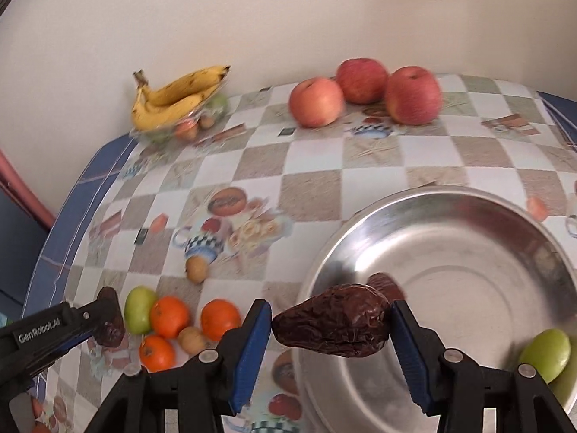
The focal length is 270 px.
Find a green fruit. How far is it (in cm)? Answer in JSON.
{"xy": [142, 298], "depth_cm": 20.4}
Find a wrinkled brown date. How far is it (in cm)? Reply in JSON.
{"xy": [344, 321], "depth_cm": 10.2}
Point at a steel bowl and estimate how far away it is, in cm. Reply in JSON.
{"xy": [483, 276], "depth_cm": 19.6}
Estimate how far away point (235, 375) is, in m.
0.071
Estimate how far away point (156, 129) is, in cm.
35.1
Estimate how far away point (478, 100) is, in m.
0.325
